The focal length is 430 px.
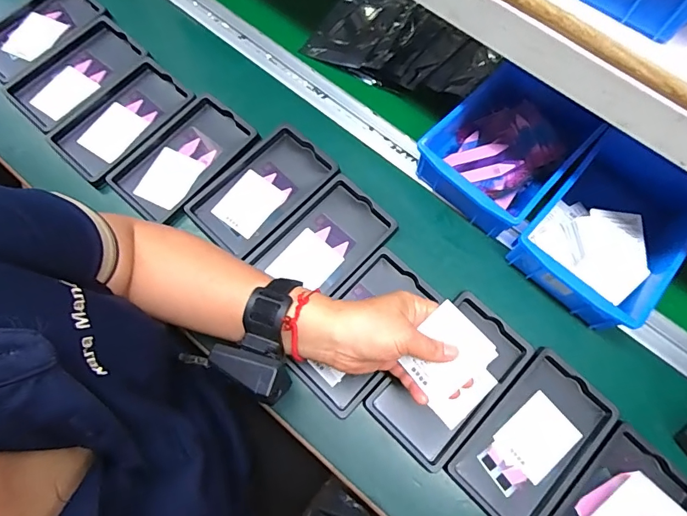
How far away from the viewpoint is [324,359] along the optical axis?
1.172 ft

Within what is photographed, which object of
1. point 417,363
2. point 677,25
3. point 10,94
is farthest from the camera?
point 10,94

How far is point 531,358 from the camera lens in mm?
434

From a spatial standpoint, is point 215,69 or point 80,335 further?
point 215,69

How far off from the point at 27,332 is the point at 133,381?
8.9 centimetres

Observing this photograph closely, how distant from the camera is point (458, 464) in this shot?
1.326 ft

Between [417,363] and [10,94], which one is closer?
[417,363]

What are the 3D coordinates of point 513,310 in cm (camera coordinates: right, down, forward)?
(18.2, 5.7, 46.1)

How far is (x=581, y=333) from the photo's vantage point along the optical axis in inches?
17.78

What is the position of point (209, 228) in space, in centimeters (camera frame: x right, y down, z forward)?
(-15.0, -3.3, 48.1)

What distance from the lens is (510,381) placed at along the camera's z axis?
43.0cm

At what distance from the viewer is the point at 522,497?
0.407 m

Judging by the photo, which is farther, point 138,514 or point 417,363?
point 417,363

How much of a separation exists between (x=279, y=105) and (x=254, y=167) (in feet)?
0.325

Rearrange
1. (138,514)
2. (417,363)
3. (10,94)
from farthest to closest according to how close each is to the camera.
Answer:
(10,94), (417,363), (138,514)

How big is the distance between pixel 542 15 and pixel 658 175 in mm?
273

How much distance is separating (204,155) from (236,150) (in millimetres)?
38

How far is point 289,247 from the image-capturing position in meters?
0.476

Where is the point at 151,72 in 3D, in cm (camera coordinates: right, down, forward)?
(-23.9, -23.1, 53.6)

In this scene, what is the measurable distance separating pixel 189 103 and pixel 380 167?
243 millimetres

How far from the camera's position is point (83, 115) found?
1.677 feet

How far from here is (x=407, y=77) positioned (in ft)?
1.772

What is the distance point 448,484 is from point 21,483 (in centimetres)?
34.4
